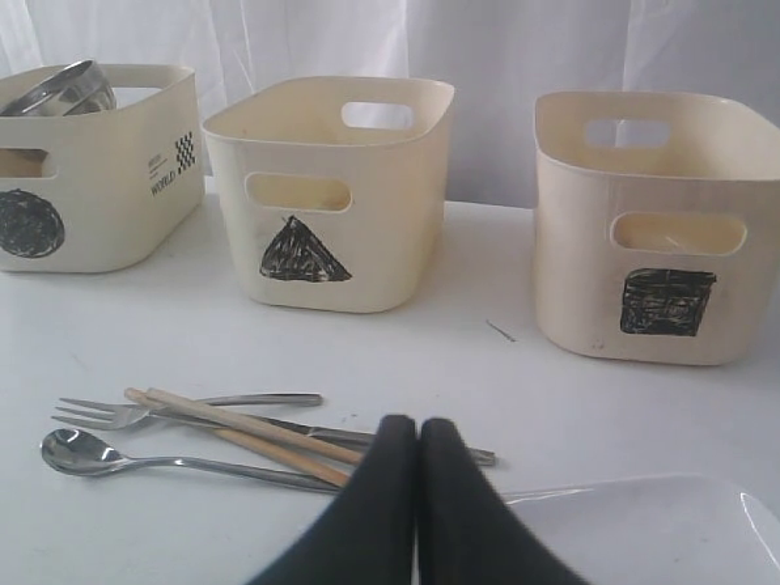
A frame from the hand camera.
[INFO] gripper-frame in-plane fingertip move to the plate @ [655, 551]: Right by 12 centimeters, down by 16 centimeters.
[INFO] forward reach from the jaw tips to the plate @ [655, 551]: 15 centimeters.
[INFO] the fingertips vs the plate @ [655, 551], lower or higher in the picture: Higher.
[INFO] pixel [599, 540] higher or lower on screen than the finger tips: Lower.
